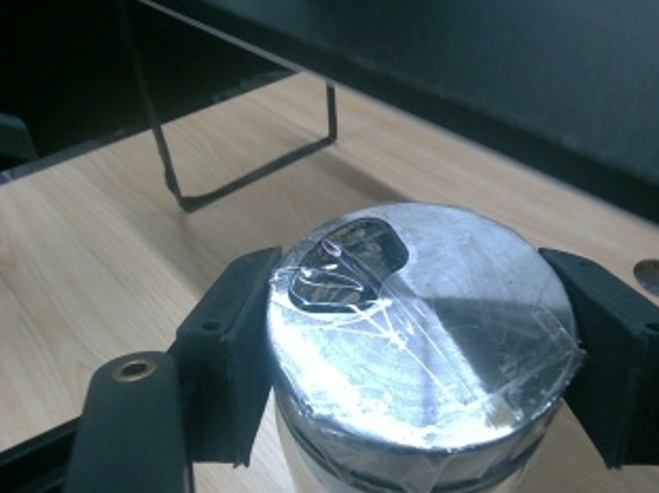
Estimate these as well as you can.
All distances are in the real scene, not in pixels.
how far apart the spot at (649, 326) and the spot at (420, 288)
39 millimeters
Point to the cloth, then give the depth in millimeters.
Can't see any cloth
